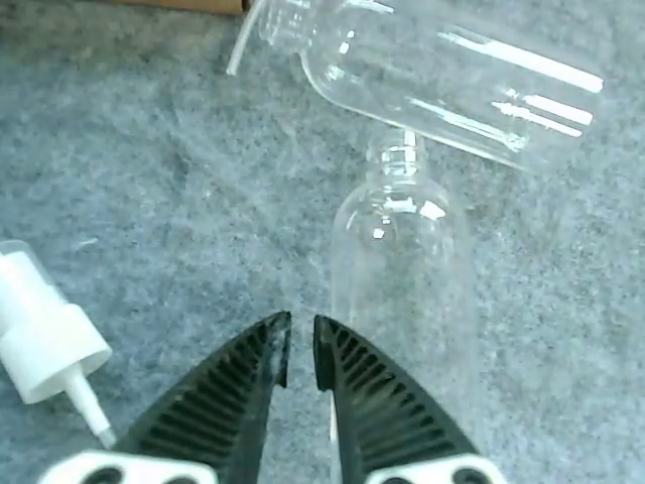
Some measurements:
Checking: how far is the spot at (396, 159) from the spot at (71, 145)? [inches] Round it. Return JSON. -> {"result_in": 5}
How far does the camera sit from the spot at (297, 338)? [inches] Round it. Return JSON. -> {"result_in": 6}
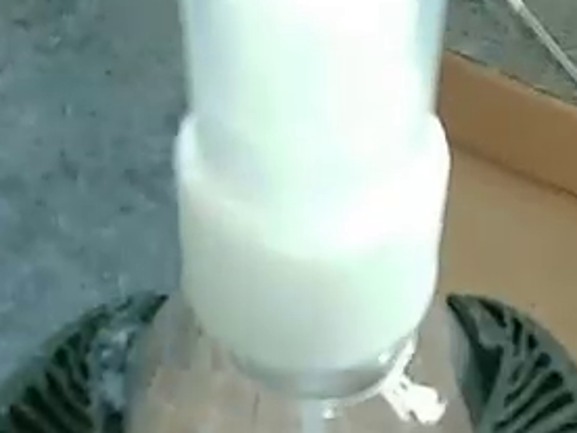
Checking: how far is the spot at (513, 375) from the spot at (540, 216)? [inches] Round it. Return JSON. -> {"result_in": 9}
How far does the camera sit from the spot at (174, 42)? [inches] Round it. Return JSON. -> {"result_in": 14}
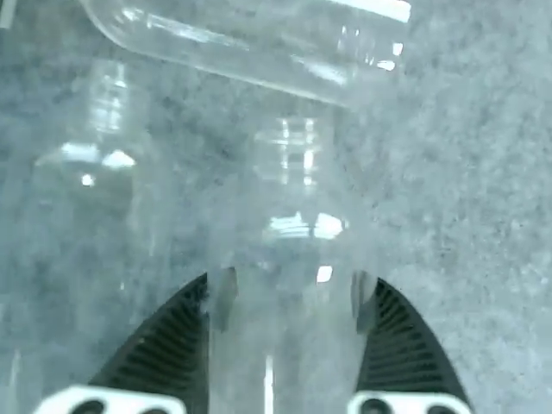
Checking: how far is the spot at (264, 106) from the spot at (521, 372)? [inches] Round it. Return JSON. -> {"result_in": 6}
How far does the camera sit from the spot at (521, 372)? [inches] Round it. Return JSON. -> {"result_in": 6}
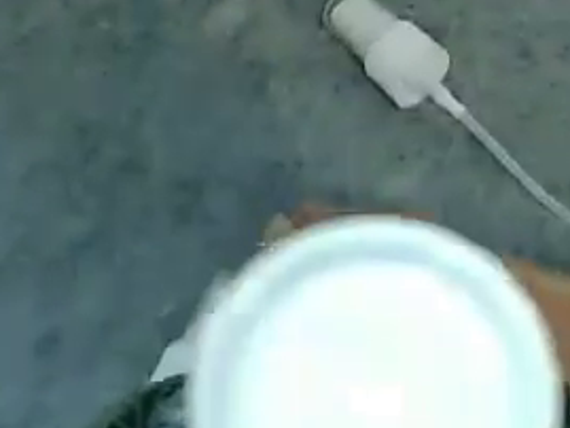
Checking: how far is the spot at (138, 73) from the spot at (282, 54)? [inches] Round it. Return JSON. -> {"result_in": 2}
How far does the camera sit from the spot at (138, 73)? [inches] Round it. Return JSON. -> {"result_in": 13}
